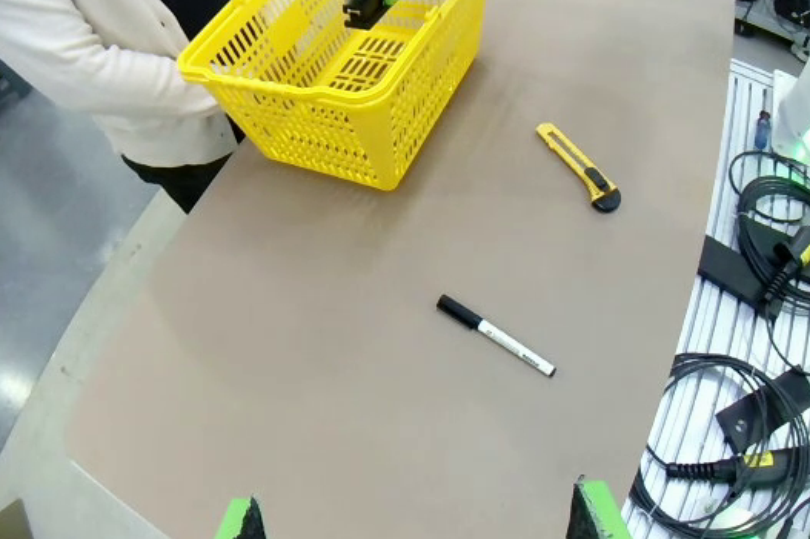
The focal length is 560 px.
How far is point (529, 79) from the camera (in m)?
0.681
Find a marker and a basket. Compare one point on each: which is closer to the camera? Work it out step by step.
Marker: pixel (455, 310), depth ≈ 55.5 cm
Basket: pixel (335, 100), depth ≈ 45.7 cm
Depths: 45.7 < 55.5
Closer to the camera: basket
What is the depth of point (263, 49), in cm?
60.9
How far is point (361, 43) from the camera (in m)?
0.746
